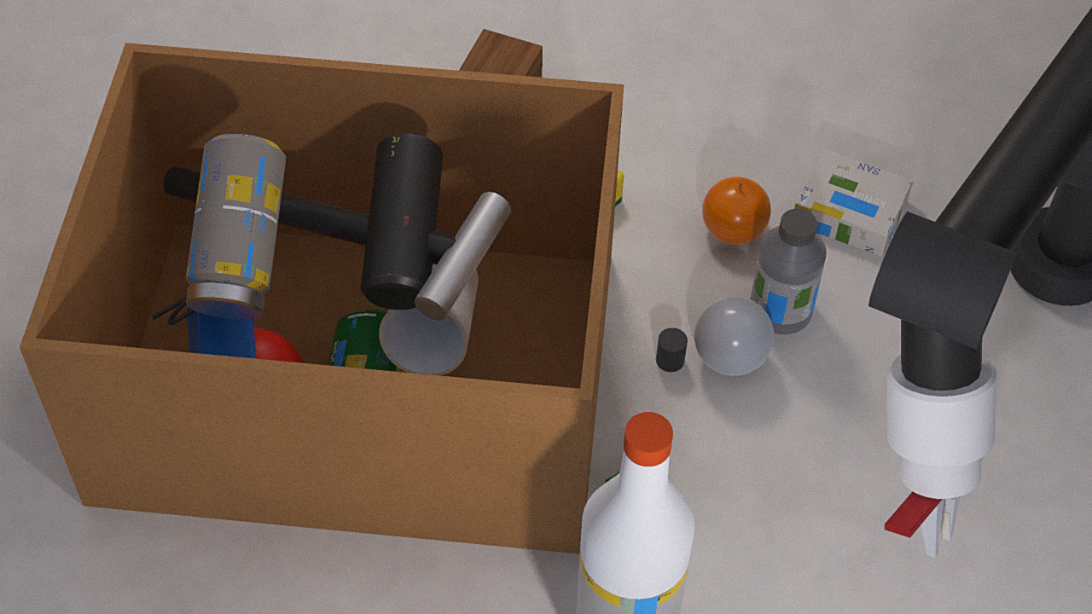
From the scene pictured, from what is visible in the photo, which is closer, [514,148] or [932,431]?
[932,431]

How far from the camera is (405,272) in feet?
4.235

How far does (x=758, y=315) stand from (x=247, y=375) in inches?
17.54

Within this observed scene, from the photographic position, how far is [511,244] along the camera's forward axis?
4.972 feet

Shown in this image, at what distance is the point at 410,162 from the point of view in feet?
4.375

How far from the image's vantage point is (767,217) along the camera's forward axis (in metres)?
1.512

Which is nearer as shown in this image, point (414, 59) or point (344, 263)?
point (344, 263)

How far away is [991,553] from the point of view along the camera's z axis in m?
1.358

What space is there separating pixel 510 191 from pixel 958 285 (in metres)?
0.471

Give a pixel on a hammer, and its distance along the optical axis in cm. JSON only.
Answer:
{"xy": [354, 228], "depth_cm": 134.3}

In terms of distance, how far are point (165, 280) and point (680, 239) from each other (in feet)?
1.502

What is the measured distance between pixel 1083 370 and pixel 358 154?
643 millimetres

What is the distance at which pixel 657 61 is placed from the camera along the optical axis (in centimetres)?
167.5

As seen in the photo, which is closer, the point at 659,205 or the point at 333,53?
the point at 659,205

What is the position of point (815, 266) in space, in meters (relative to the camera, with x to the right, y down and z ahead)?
(0.222, -0.033, 1.417)

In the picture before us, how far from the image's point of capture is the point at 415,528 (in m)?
1.345

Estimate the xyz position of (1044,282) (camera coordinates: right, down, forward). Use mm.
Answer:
(432, -21, 1486)

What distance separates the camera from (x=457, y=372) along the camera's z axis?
57.06 inches

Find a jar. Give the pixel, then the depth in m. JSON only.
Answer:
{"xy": [235, 226], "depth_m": 1.275}
